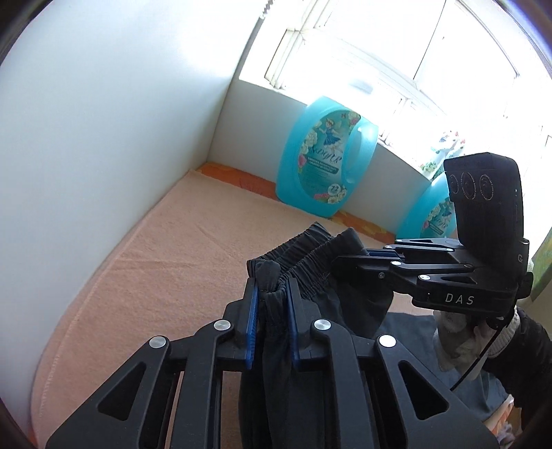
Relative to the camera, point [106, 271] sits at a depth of 6.1 in.
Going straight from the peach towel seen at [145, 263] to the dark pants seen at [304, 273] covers 6.1 in.
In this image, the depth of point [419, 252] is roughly 5.9 in.
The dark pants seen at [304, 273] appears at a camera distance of 5.7 in.
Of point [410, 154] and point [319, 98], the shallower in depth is point [319, 98].
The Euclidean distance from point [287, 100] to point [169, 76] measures 9.8 in.
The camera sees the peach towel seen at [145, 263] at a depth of 7.3 in.
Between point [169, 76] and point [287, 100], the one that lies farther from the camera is point [287, 100].
